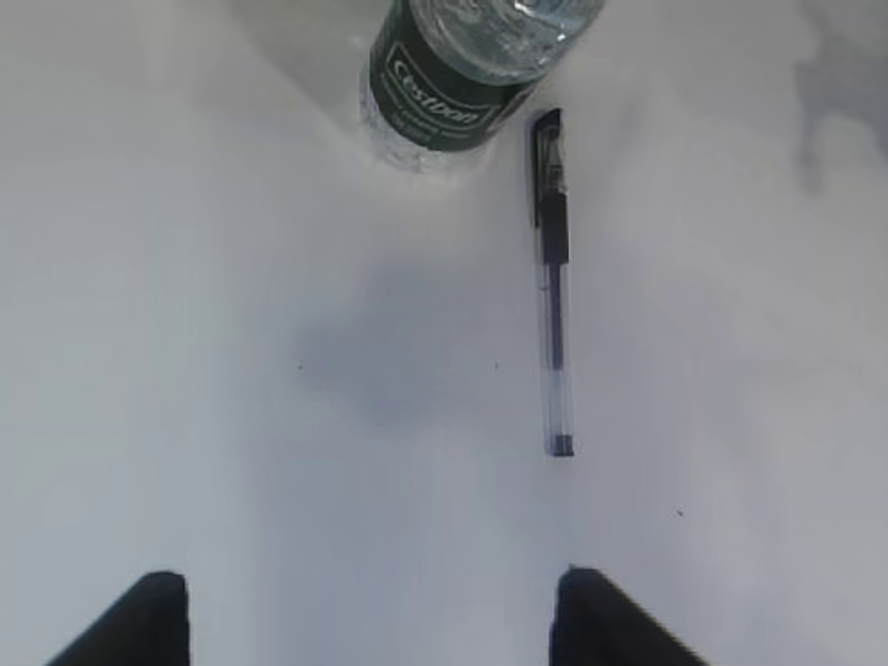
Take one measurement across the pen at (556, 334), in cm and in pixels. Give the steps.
True size ~ 14.9 cm
Endpoints: (544, 116), (563, 456)
Size in the image = sqrt((563 - 544)**2 + (456 - 116)**2) = 341 px
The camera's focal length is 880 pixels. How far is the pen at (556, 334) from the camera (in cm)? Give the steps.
Distance = focal length * true size / size in the image = 880 * 14.9 / 341 = 38.5 cm
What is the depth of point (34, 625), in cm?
31.9
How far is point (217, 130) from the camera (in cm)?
35.8
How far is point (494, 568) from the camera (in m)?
0.359
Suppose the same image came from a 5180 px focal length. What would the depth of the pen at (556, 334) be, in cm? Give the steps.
Distance = focal length * true size / size in the image = 5180 * 14.9 / 341 = 226.3 cm
